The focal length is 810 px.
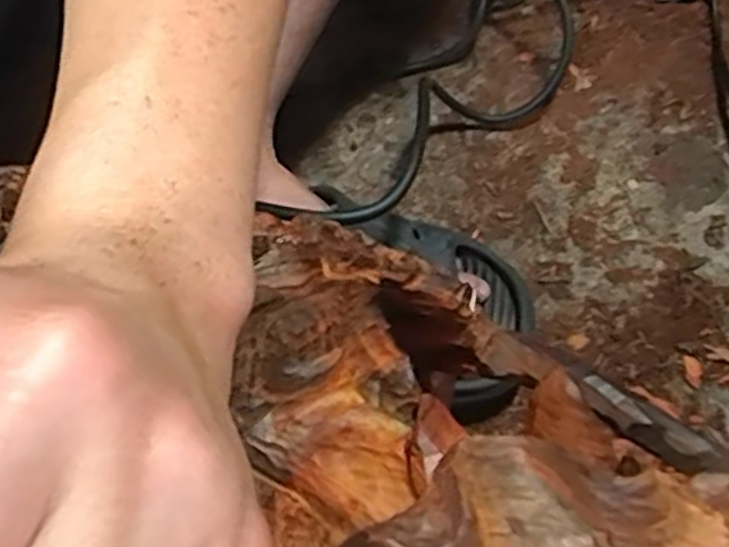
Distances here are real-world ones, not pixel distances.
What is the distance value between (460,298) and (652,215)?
0.930 feet

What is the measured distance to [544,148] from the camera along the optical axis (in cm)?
52.2

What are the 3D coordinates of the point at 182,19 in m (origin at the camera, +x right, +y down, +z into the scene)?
(-0.045, -0.064, 0.206)

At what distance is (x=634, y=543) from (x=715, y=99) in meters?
0.44

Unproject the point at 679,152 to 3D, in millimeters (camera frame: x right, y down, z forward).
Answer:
(203, -78, 512)

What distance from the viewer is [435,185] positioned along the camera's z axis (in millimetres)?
513

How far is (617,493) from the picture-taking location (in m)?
0.16

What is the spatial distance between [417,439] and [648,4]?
18.30 inches

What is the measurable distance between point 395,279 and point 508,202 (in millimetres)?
258

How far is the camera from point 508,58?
1.812ft

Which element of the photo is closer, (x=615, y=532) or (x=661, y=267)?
(x=615, y=532)

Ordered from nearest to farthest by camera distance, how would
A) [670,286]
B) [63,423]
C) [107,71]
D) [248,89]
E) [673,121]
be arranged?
[63,423] → [107,71] → [248,89] → [670,286] → [673,121]

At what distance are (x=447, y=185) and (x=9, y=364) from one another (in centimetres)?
43.0

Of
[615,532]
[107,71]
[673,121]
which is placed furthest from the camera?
[673,121]

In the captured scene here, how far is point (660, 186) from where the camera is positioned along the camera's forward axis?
1.653 ft

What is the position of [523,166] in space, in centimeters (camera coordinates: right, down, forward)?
(10.2, -6.9, 51.4)

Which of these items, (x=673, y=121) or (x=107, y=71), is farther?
(x=673, y=121)

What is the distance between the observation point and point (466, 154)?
20.53 inches

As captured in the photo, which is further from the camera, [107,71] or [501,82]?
[501,82]

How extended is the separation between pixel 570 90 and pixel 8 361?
0.49 meters

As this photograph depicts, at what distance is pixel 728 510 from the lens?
0.589ft

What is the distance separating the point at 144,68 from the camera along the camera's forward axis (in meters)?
0.20

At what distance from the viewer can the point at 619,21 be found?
1.852 ft
